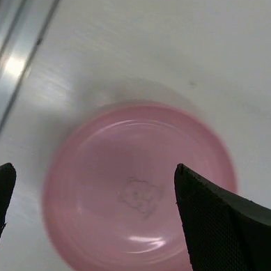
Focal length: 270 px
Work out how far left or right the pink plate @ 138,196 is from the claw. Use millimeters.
right by 44 mm
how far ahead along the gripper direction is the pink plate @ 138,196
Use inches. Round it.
2 in
